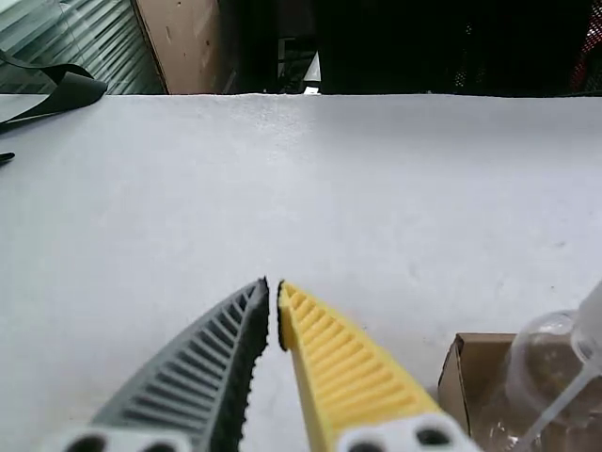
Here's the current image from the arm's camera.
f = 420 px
Looking at this photo, is the spot at (489, 121) or the spot at (522, 273) farther from where the picture was taken?
=> the spot at (489, 121)
Estimate the distance from the camera to the spot at (114, 199).
=> 35.9 cm
Who's farther from the camera here, the spot at (472, 203) or the spot at (403, 118)?
=> the spot at (403, 118)
For this photo, is the spot at (56, 142) or the spot at (550, 240) closer to the camera?
=> the spot at (550, 240)
